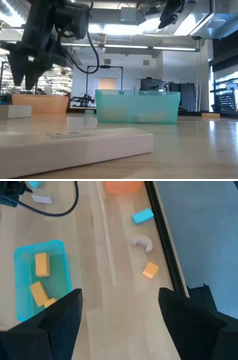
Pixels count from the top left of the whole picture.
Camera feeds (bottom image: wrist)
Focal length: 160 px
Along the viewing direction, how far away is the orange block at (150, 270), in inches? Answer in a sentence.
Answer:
The orange block at (150, 270) is at a depth of 17.0 in.
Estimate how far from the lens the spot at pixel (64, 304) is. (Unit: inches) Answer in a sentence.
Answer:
The spot at pixel (64, 304) is at a depth of 3.1 in.
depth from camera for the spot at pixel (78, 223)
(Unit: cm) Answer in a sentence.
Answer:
The camera sees the spot at pixel (78, 223) at a depth of 48.9 cm.
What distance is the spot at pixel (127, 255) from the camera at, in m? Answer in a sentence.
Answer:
Measured from the camera, the spot at pixel (127, 255) is 0.472 m away.
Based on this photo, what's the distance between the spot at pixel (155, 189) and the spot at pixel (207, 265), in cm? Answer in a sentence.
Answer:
The real-world distance between the spot at pixel (155, 189) and the spot at pixel (207, 265) is approximately 102.9 cm.
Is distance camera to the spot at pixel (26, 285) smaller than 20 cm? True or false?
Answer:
False.
